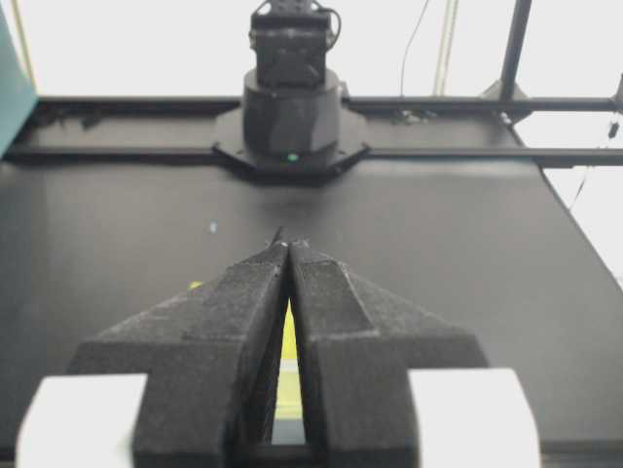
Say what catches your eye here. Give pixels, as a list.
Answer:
- towel (289, 341)

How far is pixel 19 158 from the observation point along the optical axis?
0.692m

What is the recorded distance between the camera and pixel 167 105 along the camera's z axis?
82.2 cm

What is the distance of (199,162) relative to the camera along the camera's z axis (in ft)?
2.257
